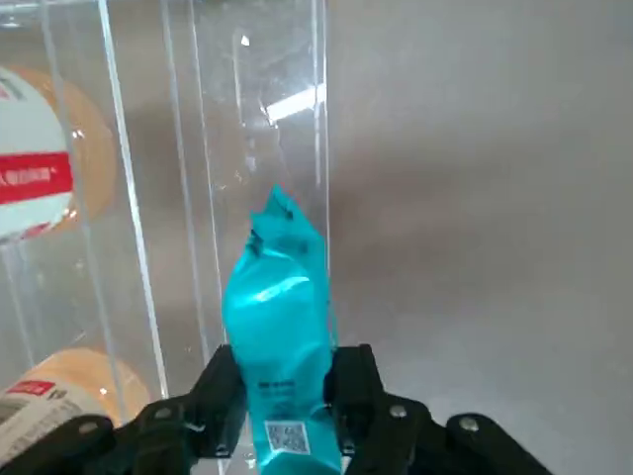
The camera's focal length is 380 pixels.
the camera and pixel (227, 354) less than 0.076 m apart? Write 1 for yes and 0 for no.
0
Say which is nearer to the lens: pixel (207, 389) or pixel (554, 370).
pixel (207, 389)
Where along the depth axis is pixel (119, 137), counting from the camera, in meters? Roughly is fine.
0.23 m
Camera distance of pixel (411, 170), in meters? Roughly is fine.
0.22 m
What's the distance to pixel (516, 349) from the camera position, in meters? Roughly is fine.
0.24 m
